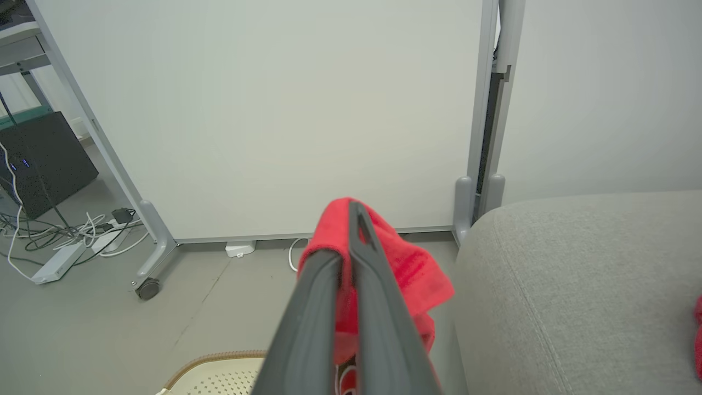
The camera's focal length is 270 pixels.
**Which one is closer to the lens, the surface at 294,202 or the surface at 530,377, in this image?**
the surface at 530,377

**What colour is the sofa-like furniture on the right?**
It is light grey.

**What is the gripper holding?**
A red cloth

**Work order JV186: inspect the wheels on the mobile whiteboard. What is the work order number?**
JV186

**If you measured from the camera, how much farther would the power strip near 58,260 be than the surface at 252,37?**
around 41.9 cm

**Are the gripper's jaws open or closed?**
Closed

